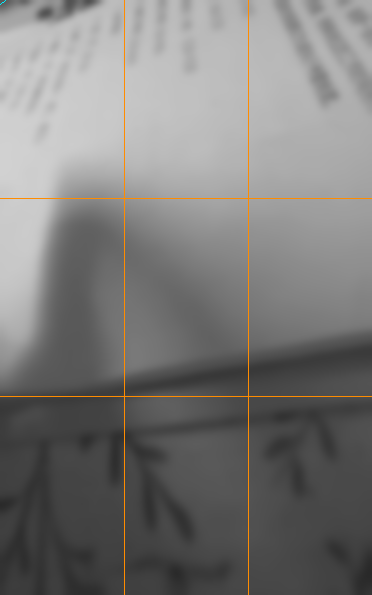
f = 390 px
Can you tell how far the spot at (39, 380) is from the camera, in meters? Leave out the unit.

0.073

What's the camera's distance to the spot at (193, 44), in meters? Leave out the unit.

0.109

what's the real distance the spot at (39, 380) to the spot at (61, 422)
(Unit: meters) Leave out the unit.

0.009

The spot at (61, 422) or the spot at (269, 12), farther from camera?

spot at (269, 12)

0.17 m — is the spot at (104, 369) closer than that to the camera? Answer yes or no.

Yes.

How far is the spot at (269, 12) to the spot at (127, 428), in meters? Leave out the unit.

0.112

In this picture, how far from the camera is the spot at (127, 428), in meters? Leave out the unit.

0.064

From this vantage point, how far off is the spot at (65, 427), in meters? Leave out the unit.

0.067

